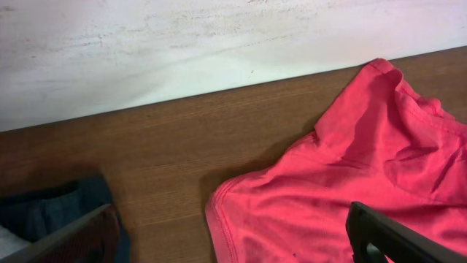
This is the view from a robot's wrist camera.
**Question:** Swinging the camera left or right would put the navy garment at (38, 211) farther from the centre of view. Which is it?
**Answer:** right

**Question:** Is the horizontal gap from the navy garment at (38, 211) to the left edge bigger than half the image width?
**Answer:** no

